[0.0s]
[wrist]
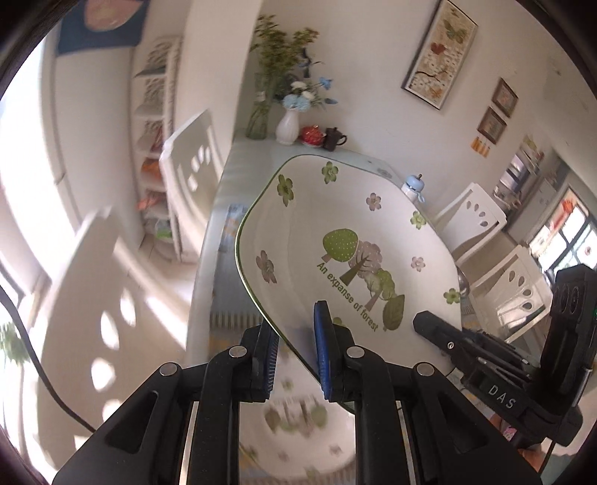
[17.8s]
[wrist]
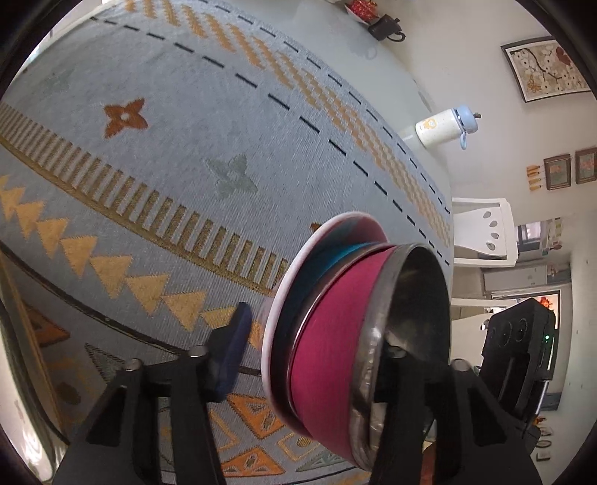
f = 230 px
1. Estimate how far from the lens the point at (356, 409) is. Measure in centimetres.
6
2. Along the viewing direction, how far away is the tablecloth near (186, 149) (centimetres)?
14
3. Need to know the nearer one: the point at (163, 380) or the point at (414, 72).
point at (163, 380)
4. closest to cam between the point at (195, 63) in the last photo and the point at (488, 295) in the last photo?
point at (195, 63) in the last photo
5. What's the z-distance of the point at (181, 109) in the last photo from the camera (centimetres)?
14
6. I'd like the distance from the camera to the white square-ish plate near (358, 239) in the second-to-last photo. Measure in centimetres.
18
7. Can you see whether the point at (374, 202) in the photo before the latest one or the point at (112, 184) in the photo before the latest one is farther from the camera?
point at (112, 184) in the photo before the latest one
